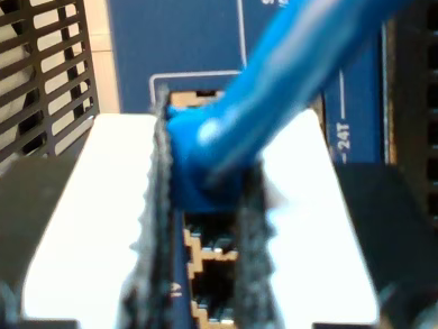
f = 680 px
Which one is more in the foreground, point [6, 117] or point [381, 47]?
point [381, 47]
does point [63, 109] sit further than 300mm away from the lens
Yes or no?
yes
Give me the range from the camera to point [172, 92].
121mm
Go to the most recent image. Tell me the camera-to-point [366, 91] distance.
111mm
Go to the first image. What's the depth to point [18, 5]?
418mm
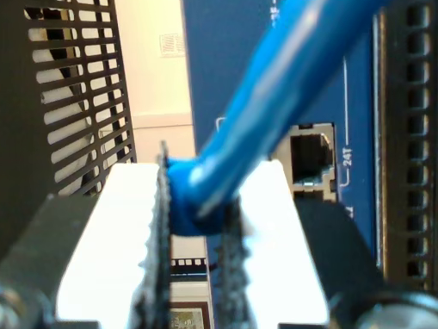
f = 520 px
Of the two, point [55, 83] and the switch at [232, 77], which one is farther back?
point [55, 83]
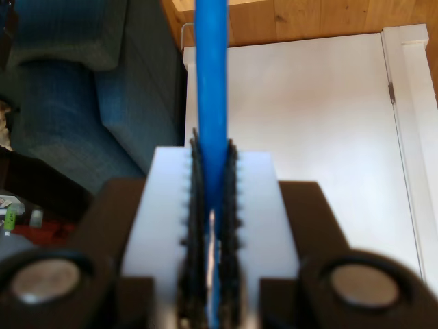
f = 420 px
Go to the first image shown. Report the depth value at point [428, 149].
103mm
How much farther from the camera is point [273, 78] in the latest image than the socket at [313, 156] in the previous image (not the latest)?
1749mm
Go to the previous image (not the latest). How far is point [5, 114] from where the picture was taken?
330mm
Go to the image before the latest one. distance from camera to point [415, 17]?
113mm
